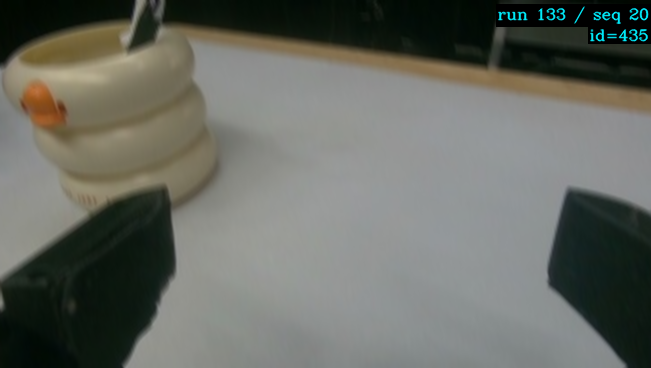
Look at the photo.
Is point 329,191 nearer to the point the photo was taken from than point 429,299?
No

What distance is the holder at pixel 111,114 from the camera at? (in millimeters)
198

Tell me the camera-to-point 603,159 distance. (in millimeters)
269

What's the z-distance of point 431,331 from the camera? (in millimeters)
175

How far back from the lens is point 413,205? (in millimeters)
242

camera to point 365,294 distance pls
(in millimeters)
193

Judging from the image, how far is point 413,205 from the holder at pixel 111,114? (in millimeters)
178

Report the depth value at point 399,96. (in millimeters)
361

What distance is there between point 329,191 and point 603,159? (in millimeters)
192

